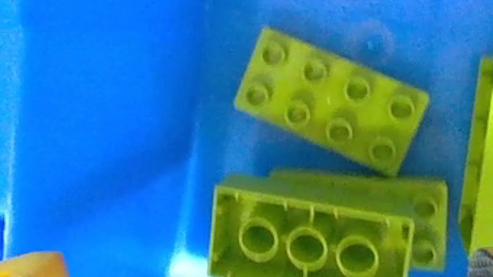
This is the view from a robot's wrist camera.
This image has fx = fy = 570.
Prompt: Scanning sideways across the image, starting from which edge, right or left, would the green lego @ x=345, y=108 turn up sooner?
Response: right

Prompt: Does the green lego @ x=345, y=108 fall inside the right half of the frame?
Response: yes

